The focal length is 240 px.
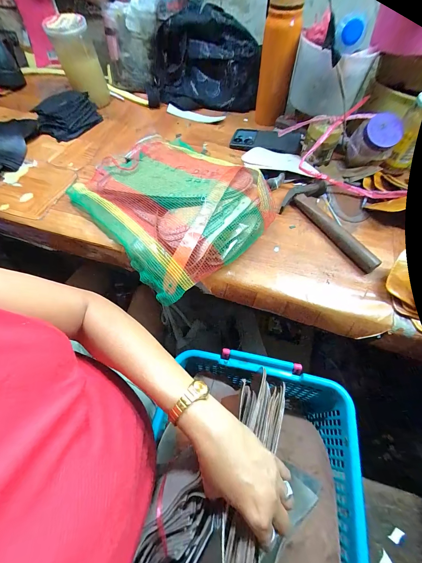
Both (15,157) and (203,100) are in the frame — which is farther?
(203,100)

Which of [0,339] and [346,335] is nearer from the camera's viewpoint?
[0,339]

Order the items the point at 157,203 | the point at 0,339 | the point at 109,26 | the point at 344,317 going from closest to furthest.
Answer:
the point at 0,339 < the point at 344,317 < the point at 157,203 < the point at 109,26

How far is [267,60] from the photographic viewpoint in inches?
22.98

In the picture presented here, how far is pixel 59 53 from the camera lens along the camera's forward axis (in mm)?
656

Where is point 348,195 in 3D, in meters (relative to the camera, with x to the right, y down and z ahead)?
(0.287, -0.180, 0.492)

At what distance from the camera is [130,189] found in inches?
17.79

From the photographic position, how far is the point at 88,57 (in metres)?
0.652

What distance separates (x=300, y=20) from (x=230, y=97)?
0.696ft

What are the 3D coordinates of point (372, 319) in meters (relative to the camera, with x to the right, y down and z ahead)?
(0.243, 0.057, 0.355)

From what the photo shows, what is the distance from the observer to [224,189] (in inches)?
16.02

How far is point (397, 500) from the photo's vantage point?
0.449 m

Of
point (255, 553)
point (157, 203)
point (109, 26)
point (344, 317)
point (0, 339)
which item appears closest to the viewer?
point (0, 339)

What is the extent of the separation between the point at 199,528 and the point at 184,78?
3.184 feet

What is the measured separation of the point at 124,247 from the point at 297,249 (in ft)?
1.024

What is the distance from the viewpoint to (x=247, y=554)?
243mm

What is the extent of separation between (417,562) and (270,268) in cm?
57.3

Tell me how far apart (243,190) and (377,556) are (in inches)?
26.74

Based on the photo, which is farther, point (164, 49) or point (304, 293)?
point (164, 49)

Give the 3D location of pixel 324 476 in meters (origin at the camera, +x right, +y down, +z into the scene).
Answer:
(0.184, 0.317, 0.385)

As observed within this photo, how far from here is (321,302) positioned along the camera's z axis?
0.378 metres

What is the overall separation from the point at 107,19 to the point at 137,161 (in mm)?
521

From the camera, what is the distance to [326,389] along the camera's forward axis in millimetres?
409
